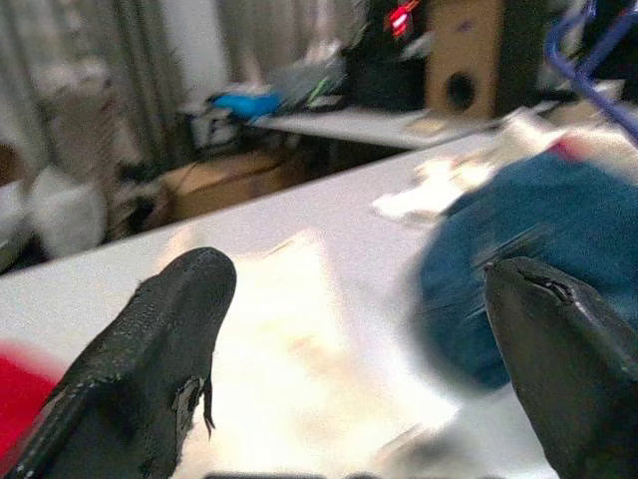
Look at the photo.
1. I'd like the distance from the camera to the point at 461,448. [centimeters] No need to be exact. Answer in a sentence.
The distance between the lens and the point at 461,448 is 24 cm.
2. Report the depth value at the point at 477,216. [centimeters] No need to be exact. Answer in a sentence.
In camera coordinates, the point at 477,216 has a depth of 36 cm.
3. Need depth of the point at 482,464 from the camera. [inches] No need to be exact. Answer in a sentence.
The range from the camera to the point at 482,464 is 9 in.
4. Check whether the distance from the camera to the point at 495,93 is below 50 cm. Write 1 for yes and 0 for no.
0
